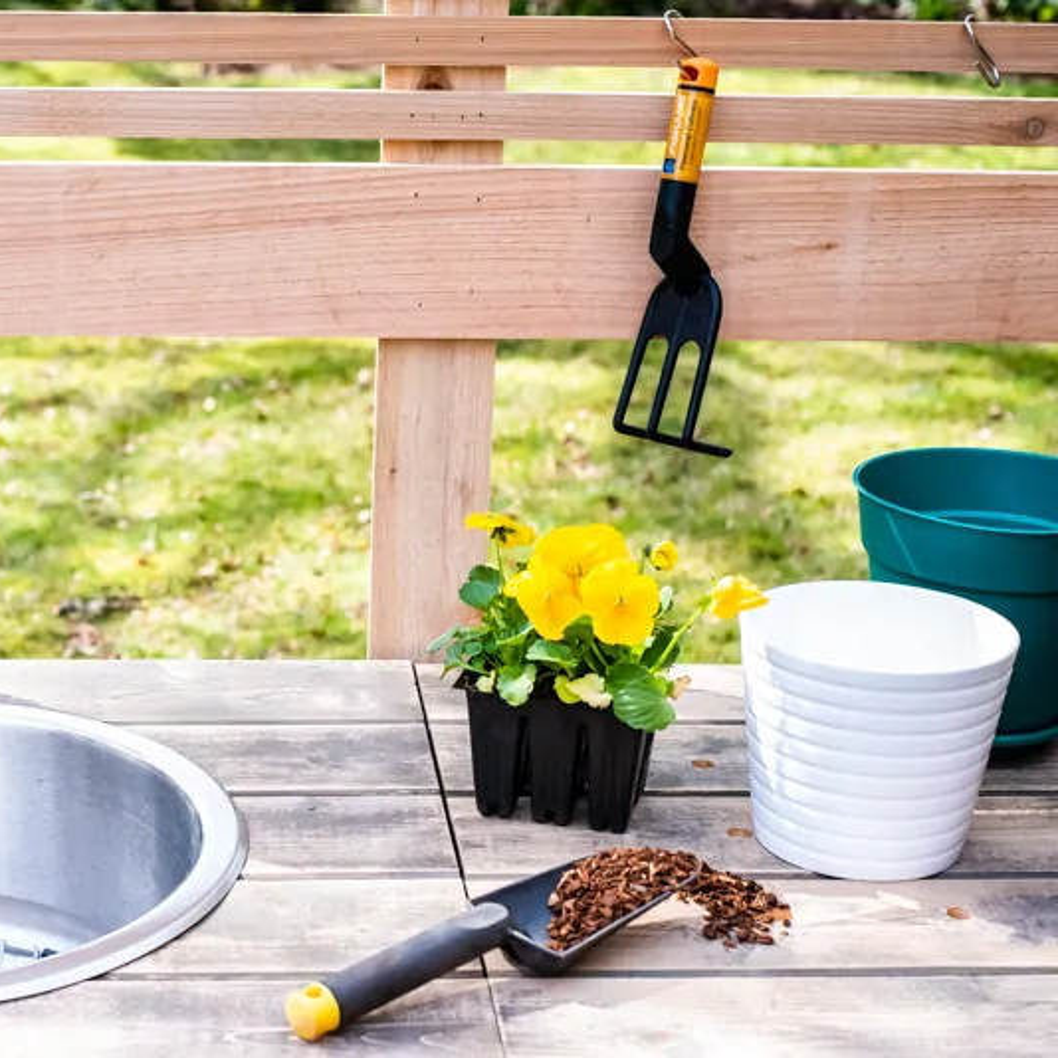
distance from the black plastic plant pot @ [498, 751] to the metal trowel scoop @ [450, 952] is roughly 0.2 m
